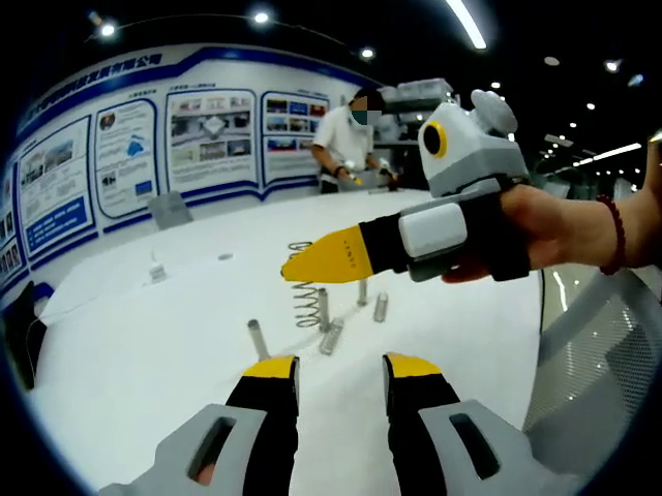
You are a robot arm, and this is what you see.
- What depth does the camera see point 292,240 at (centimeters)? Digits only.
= 58.1
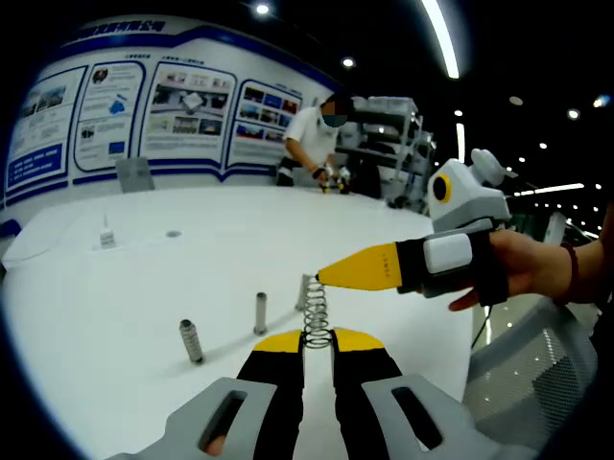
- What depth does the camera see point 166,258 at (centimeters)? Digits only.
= 31.0
